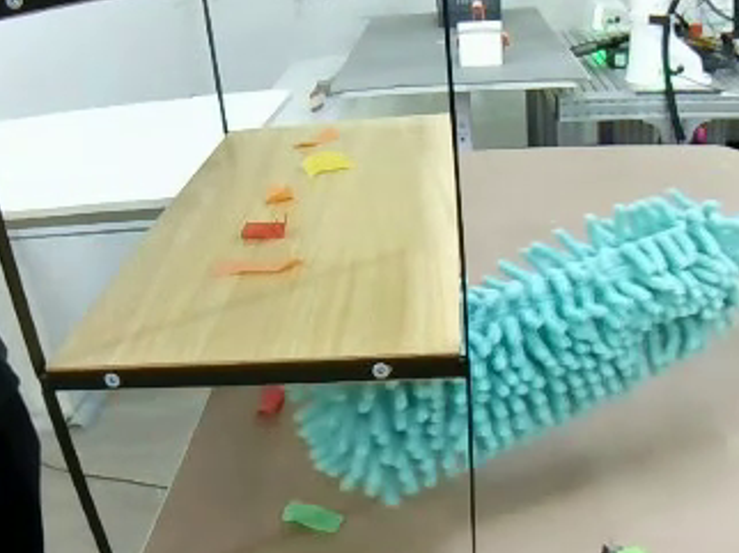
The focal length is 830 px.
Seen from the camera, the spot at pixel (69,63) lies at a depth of 85.0 inches.
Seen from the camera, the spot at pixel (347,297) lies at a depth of 16.3 inches.
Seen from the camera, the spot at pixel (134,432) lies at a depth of 80.5 inches.
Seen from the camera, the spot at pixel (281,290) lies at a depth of 16.8 inches.
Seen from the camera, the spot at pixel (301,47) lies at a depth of 134.4 inches.
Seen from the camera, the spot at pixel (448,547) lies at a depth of 18.5 inches.
